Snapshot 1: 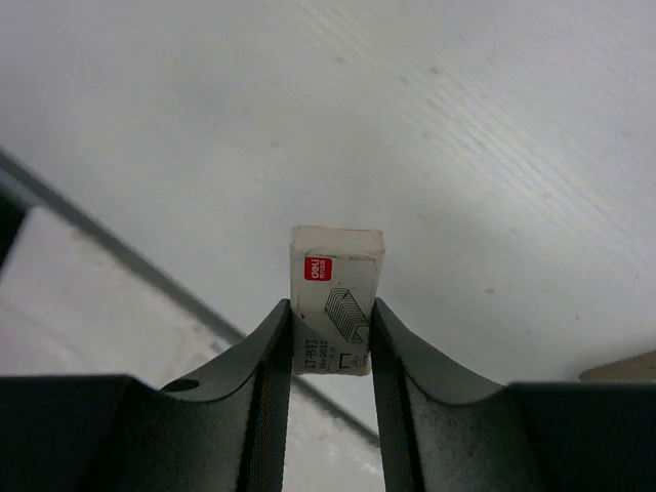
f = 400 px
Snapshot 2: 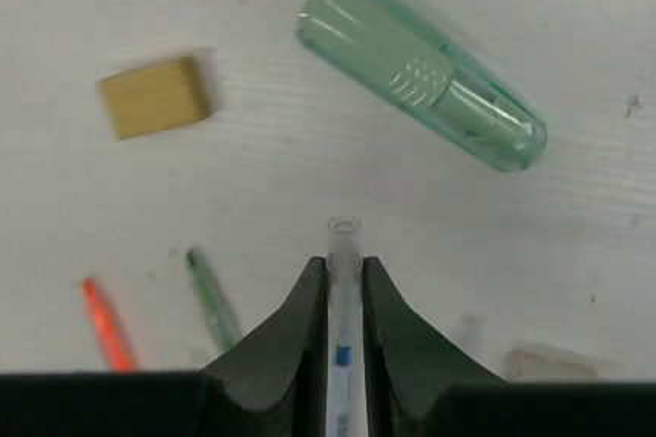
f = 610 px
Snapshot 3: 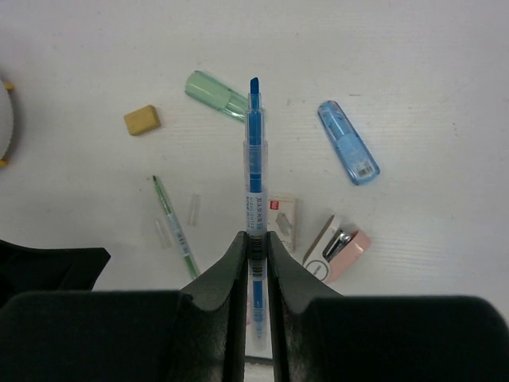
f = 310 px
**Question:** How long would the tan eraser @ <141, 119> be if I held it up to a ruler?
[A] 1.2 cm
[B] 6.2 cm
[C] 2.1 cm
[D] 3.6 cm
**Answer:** [D] 3.6 cm

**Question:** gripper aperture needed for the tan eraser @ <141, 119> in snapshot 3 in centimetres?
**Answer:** 2.4 cm

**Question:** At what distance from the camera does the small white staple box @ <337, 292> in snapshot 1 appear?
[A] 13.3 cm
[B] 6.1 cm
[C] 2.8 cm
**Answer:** [A] 13.3 cm

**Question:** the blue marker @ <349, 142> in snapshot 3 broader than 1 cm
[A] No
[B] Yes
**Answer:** [B] Yes

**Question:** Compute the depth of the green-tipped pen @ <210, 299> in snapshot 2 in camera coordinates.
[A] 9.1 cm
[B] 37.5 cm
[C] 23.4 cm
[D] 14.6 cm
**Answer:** [C] 23.4 cm

